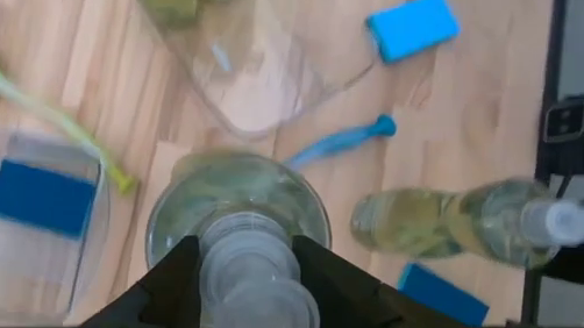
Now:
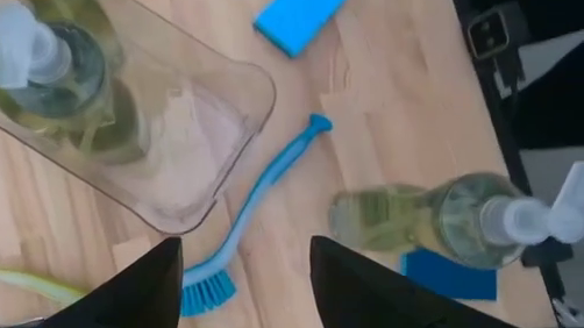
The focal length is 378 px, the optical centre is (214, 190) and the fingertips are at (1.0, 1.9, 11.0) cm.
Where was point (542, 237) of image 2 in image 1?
[579, 239]
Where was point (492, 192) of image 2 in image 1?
[534, 194]
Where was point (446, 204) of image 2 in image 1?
[491, 199]
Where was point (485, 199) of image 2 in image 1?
[527, 200]
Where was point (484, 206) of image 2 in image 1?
[525, 206]
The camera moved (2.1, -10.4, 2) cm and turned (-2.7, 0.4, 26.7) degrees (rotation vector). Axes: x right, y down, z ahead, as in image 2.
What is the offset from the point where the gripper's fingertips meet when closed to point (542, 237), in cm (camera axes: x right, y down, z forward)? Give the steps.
Match in image 1: (579, 239)
Lens distortion: small
With the camera's turn undone = (579, 239) rotated by (2.7, -0.4, -26.7) degrees = (555, 53)
Shift in y = 53 - 237 = -184 px
Pixels from centre = 53 - 190 = -137 px
Depth = (focal length × move down - pixels from centre × move ahead) / shift = (378 × (-10.4) - (-137) × 2) / (-184) = (-3931.2 - (-274)) / (-184) = -3657.2 / (-184) = 19.9 cm
Right of the camera ≈ 17.5 cm
Down from the camera ≈ 2.5 cm
Offset = (right, down, depth) - fingertips = (17.5, 2.5, 19.9) - (1.0, 1.9, 11.0) = (16.5, 0.6, 8.9) cm
If I closed now, would that point be between the fingertips? no
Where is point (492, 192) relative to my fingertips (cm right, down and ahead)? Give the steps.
Match in image 1: (534, 194)
Lens distortion: small
With the camera's turn undone = (534, 194) rotated by (2.7, -0.4, -26.7) degrees = (496, 33)
Shift in y = 33 - 192 = -159 px
Pixels from centre = 33 - 190 = -157 px
Depth = (focal length × move down - pixels from centre × move ahead) / shift = (378 × (-10.4) - (-157) × 2) / (-159) = (-3931.2 - (-314)) / (-159) = -3617.2 / (-159) = 22.7 cm
Right of the camera ≈ 16.9 cm
Down from the camera ≈ 0.1 cm
Offset = (right, down, depth) - fingertips = (16.9, 0.1, 22.7) - (1.0, 1.9, 11.0) = (15.9, -1.8, 11.7) cm
If I closed now, would that point be between the fingertips? no
